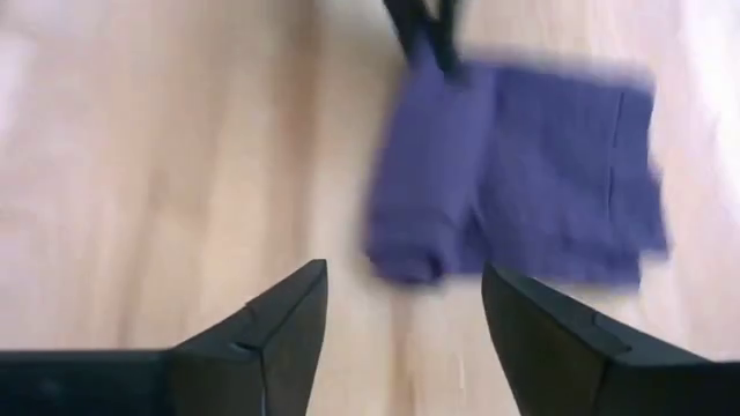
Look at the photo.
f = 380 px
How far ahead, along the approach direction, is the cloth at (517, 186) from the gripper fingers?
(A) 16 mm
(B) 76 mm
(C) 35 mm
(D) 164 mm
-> (B)
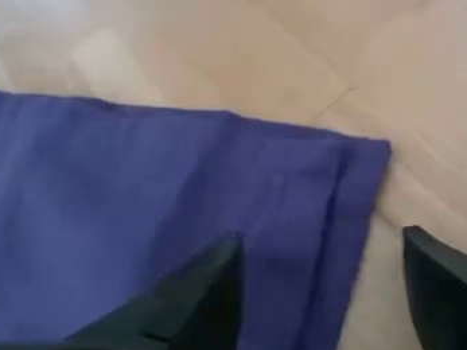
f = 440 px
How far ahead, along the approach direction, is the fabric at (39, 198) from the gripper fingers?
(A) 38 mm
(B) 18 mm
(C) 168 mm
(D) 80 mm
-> (A)
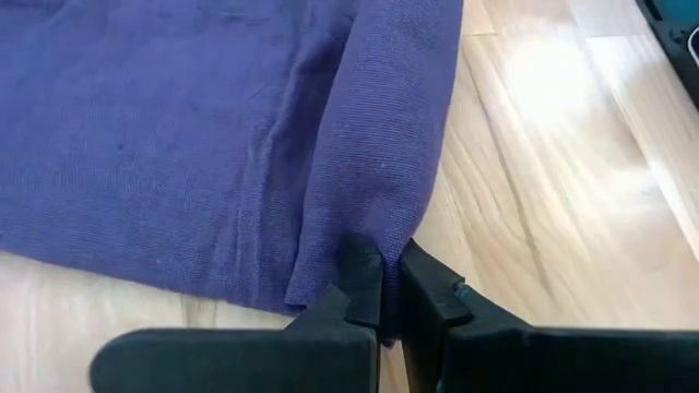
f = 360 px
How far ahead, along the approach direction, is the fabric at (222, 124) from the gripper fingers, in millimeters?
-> 26 mm
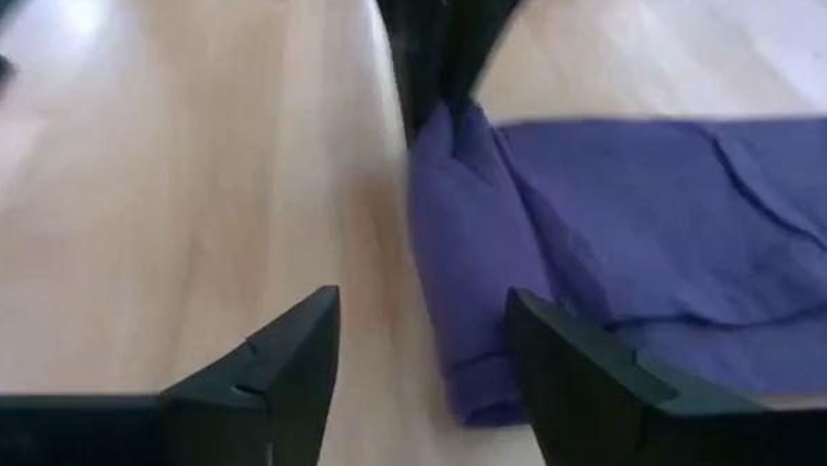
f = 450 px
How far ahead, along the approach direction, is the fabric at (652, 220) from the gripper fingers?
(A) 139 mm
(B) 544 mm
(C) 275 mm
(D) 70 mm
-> (D)
